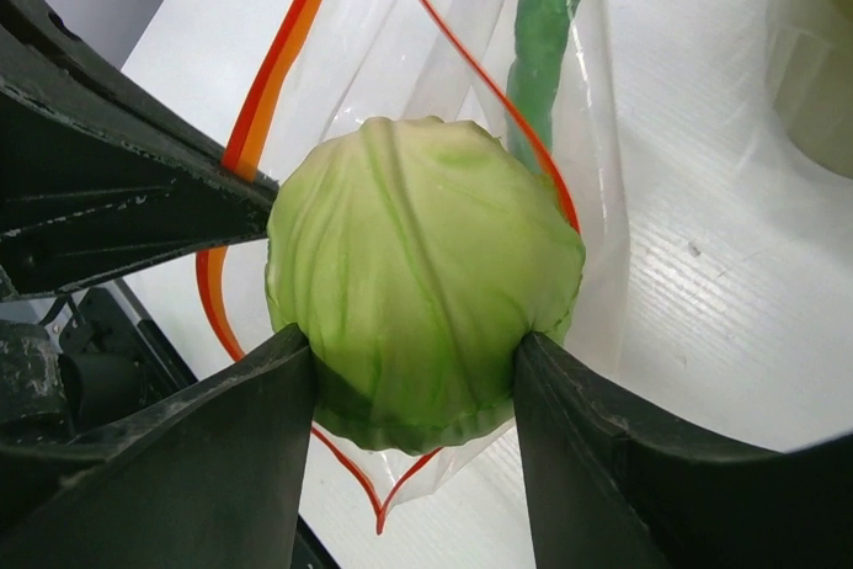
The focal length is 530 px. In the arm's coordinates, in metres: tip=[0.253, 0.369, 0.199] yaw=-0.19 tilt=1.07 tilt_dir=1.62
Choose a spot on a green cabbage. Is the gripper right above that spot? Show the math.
Green cabbage: at (426, 248)
Spot straight below the gripper: (415, 336)
Error right in the picture ≈ 0.013 m
Error up in the picture ≈ 0.020 m
Picture right, in the arm's axes = (cos(yaw), sin(yaw)) = (cos(-0.19), sin(-0.19)) = (0.982, -0.189)
Picture up, in the arm's axes = (-sin(yaw), cos(yaw)) = (0.189, 0.982)
Move = error right × picture right + error up × picture up = 0.013 × (0.982, -0.189) + 0.020 × (0.189, 0.982) = (0.017, 0.017) m
Target = tip + move = (0.253, 0.369) + (0.017, 0.017) = (0.270, 0.386) m
Length of the move = √(0.017² + 0.017²) = 0.024 m
Lined up (within 0.02 m)? 0.024 ≥ 0.02, so no
